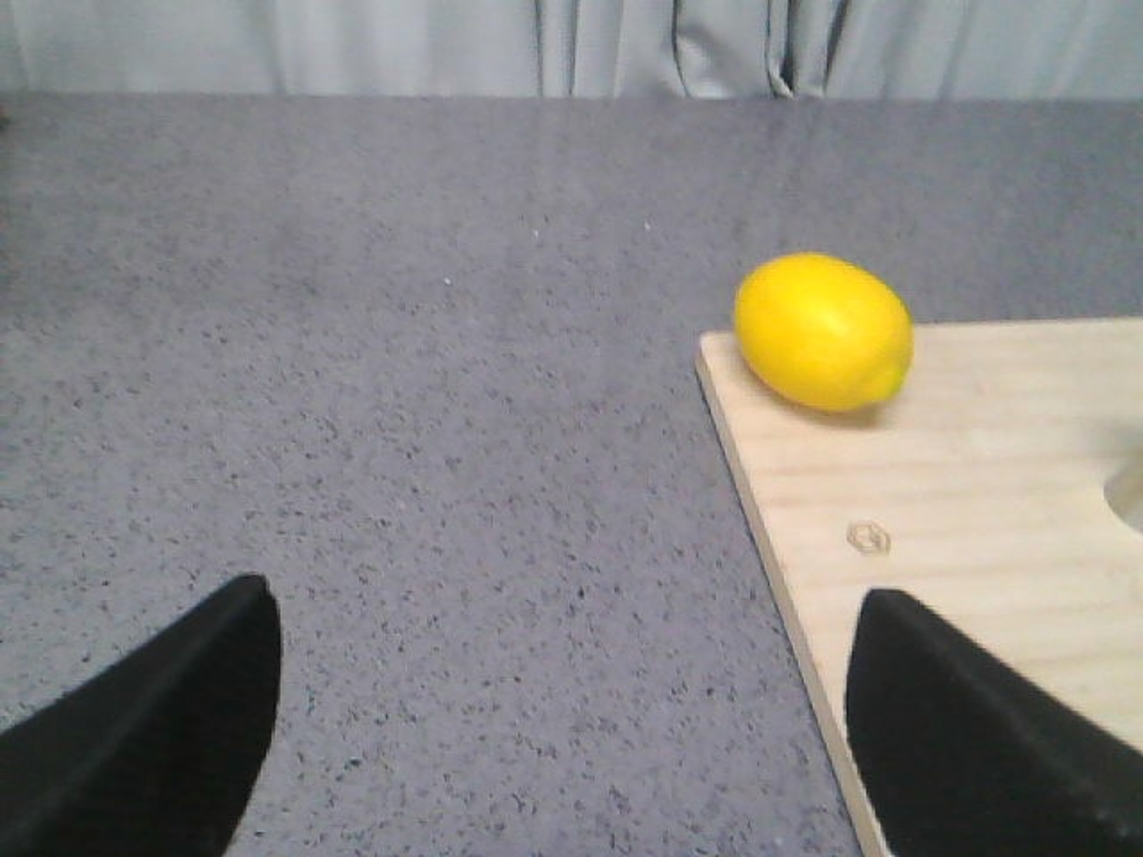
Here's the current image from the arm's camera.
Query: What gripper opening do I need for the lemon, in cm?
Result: 8cm
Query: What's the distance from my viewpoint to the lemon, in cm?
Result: 38cm
